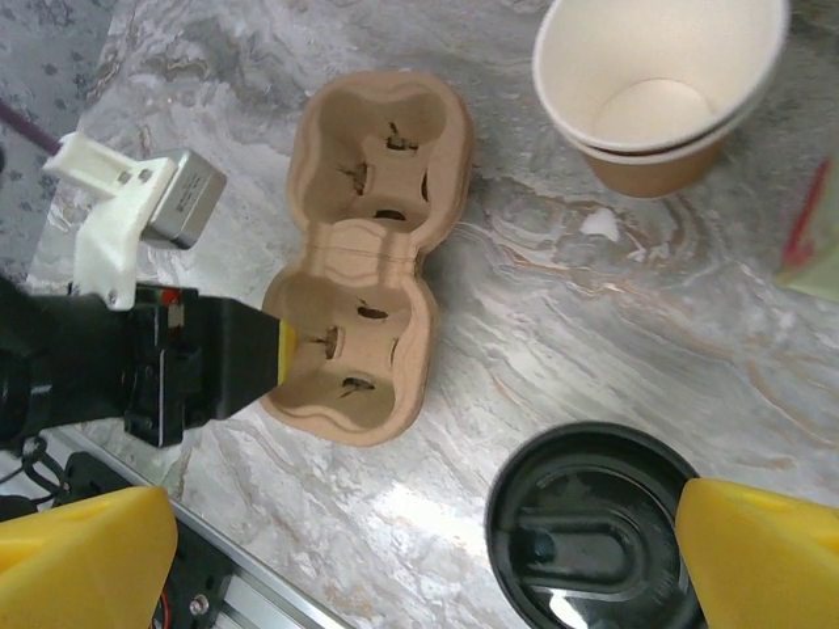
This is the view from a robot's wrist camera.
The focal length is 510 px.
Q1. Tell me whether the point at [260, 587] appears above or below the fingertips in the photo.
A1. Below.

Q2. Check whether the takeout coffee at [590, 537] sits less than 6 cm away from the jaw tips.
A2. No.

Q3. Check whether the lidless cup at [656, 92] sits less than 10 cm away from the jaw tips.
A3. No.

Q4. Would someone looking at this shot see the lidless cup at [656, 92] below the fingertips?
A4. No.

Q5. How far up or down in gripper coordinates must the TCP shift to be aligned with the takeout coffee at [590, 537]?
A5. 7.9 cm down.

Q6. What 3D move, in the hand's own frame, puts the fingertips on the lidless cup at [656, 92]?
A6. 12.6 cm right / 6.4 cm up / 22.9 cm forward.

